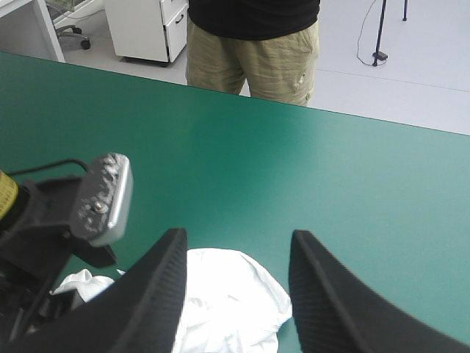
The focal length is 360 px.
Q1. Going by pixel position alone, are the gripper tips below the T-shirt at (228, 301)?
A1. no

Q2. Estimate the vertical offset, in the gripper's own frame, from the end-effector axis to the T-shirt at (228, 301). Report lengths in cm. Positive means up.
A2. -25.4

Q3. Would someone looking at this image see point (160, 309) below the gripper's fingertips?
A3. yes

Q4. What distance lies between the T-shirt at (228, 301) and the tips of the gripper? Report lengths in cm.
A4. 36.3

